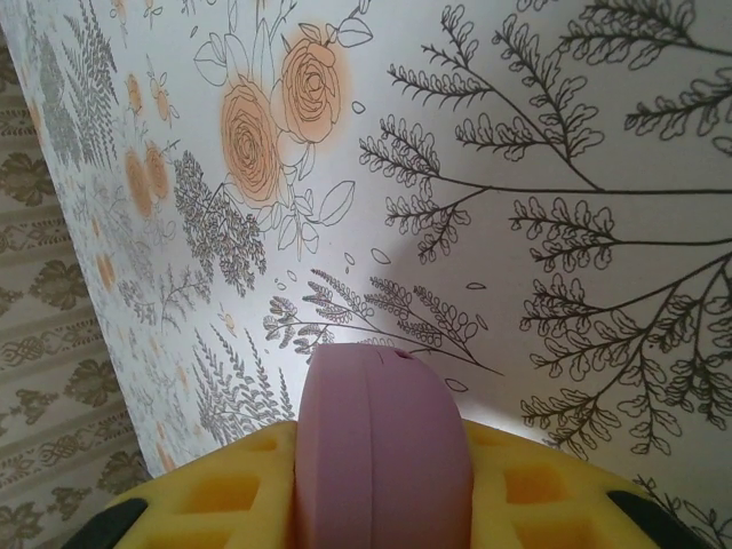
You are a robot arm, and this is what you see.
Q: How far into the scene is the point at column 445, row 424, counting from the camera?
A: The camera sees the point at column 445, row 424 at a depth of 75 mm.
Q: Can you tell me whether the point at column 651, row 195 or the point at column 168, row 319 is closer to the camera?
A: Between the point at column 651, row 195 and the point at column 168, row 319, the one more in the foreground is the point at column 651, row 195.
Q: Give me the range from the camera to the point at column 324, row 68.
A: The point at column 324, row 68 has a depth from the camera of 112 mm.
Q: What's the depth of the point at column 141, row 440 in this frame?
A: In this image, the depth of the point at column 141, row 440 is roughly 558 mm.
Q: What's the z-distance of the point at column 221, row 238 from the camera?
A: Along the camera's viewing axis, the point at column 221, row 238 is 192 mm out.
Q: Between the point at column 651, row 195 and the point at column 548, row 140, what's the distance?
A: A string stretched from the point at column 651, row 195 to the point at column 548, row 140 would measure 19 mm.
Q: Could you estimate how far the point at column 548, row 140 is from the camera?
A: Along the camera's viewing axis, the point at column 548, row 140 is 75 mm out.
